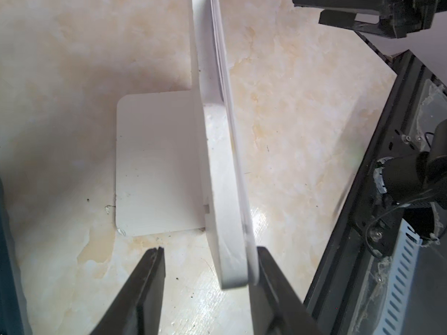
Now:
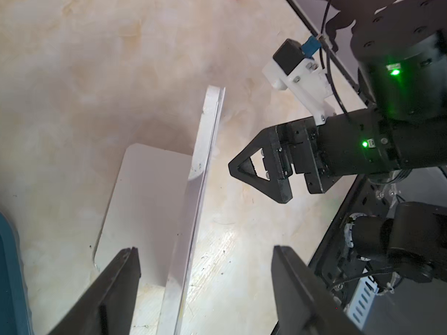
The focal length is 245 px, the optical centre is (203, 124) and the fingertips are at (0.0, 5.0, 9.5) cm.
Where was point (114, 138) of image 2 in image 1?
[107, 86]
